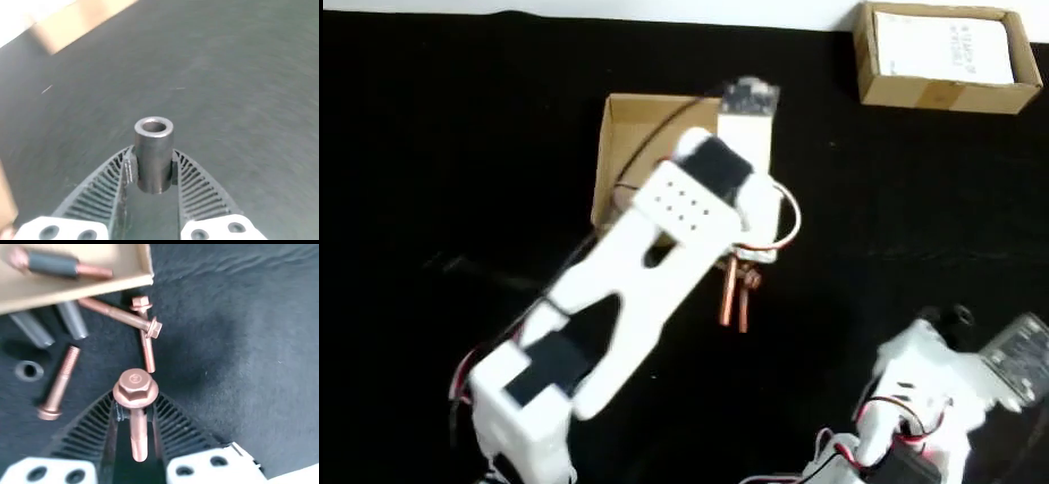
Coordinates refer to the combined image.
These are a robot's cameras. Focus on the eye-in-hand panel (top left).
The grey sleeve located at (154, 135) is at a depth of 11 cm.
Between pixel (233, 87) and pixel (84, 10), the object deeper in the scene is pixel (84, 10).
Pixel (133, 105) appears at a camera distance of 27 cm.
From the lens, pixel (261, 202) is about 19 cm away.
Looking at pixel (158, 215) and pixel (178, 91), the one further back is pixel (178, 91).
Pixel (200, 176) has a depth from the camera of 10 cm.
